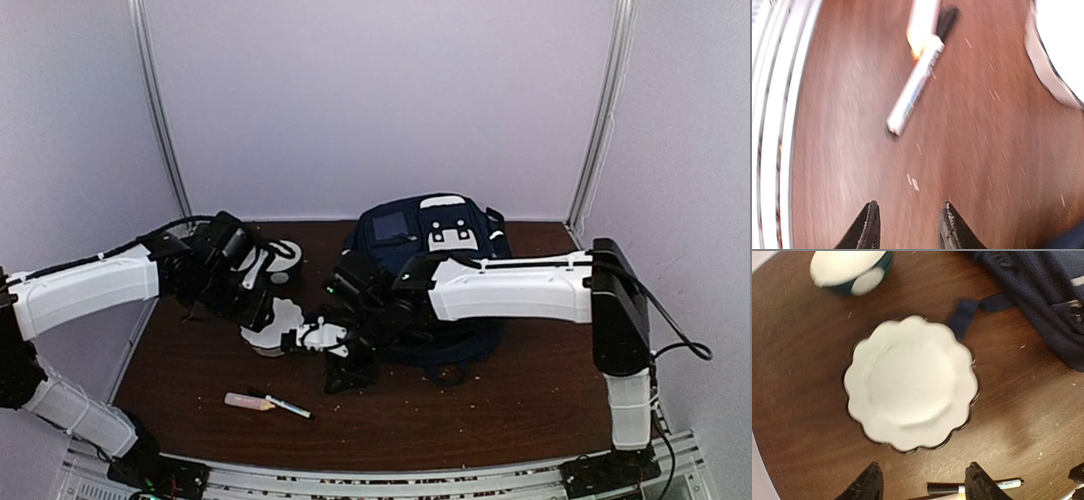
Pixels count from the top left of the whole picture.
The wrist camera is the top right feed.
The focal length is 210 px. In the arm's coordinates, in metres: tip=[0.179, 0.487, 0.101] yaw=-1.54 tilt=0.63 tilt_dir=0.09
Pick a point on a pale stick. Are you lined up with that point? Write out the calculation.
Pale stick: pixel (923, 6)
Going straight down, the gripper lands at: (912, 182)
Offset right in the image ≈ 0.016 m
Offset up in the image ≈ 0.168 m
Image right, in the arm's axes = (cos(yaw), sin(yaw)) = (cos(-1.54), sin(-1.54)) = (0.031, -1.000)
Image up, in the arm's axes = (-sin(yaw), cos(yaw)) = (1.000, 0.031)
Move = offset right × image right + offset up × image up = 0.016 × (0.031, -1.000) + 0.168 × (1.000, 0.031) = (0.168, -0.011) m
Target = tip + move = (0.179, 0.487) + (0.168, -0.011) = (0.347, 0.476) m
Distance to move = √(0.168² + (-0.011)²) = 0.168 m
Lined up (within 0.02 m)? 0.168 ≥ 0.02, so no
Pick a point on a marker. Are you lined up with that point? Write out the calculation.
Marker: pixel (914, 90)
Going straight down, the gripper lands at: (912, 182)
Offset right in the image ≈ 0.004 m
Offset up in the image ≈ 0.082 m
Image right, in the arm's axes = (cos(yaw), sin(yaw)) = (cos(-1.54), sin(-1.54)) = (0.031, -1.000)
Image up, in the arm's axes = (-sin(yaw), cos(yaw)) = (1.000, 0.031)
Move = offset right × image right + offset up × image up = 0.004 × (0.031, -1.000) + 0.082 × (1.000, 0.031) = (0.082, -0.001) m
Target = tip + move = (0.179, 0.487) + (0.082, -0.001) = (0.261, 0.486) m
Distance to move = √(0.082² + (-0.001)²) = 0.082 m
Lined up (within 0.02 m)? 0.082 ≥ 0.02, so no
